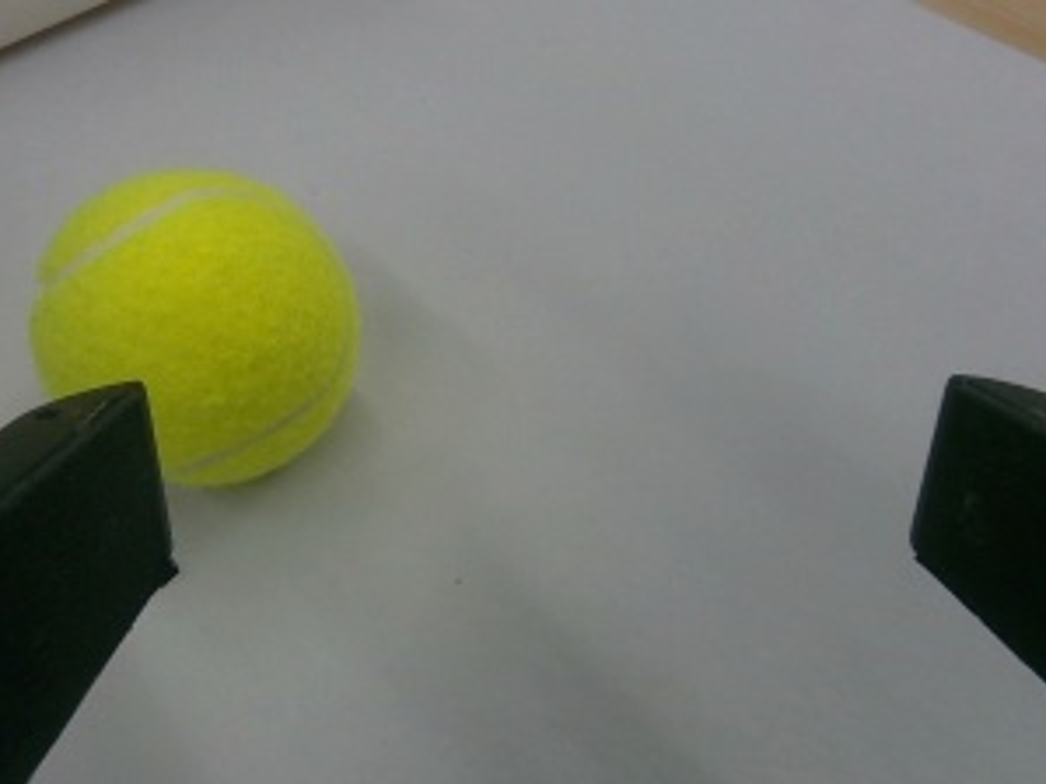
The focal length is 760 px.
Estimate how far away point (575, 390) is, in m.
0.203
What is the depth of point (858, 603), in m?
0.172
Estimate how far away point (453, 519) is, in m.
0.181
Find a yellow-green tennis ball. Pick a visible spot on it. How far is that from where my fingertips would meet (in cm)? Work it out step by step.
Where the fingertips would meet: pixel (545, 463), depth: about 11.2 cm
Yellow-green tennis ball: pixel (194, 299), depth: about 13.9 cm
Forward = object depth - fingertip depth = 13.9 - 11.2 = 2.7 cm
Right of the fingertips: about -6.2 cm
Down from the fingertips: about -2.9 cm
Total distance = sqrt(forward^2 + right^2 + down^2) = sqrt(2.7^2 + (-6.2)^2 + (-2.9)^2) = 7.4 cm
